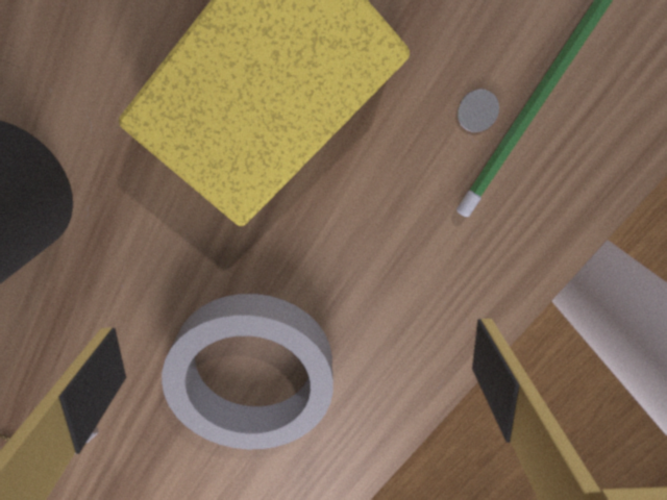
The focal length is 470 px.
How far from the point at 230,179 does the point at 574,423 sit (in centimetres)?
133.1

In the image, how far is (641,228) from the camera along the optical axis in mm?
1010

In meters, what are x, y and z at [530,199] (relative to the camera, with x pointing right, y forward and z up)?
(0.111, 0.263, 0.028)

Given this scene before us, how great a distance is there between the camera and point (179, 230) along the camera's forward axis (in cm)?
26.6

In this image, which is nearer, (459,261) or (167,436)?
(459,261)

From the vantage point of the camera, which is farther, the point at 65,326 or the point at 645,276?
the point at 645,276

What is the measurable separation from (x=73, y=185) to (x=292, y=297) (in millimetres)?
136

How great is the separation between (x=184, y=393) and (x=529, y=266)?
0.728 ft

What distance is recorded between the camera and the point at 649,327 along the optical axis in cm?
37.7

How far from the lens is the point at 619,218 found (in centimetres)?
26.9

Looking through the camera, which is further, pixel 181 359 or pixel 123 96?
pixel 181 359

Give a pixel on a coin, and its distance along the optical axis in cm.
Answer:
(477, 110), 24.0 cm

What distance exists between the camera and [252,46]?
194 millimetres

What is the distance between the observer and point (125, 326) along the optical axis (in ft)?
0.96

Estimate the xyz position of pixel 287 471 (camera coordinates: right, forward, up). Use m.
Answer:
(-0.035, 0.349, -0.165)

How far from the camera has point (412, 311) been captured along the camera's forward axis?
0.959ft

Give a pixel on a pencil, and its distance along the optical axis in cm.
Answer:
(534, 104), 23.4 cm

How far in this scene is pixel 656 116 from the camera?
24.5 cm

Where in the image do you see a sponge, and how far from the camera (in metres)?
(261,93), 0.202 metres

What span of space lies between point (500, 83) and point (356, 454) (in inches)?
10.46
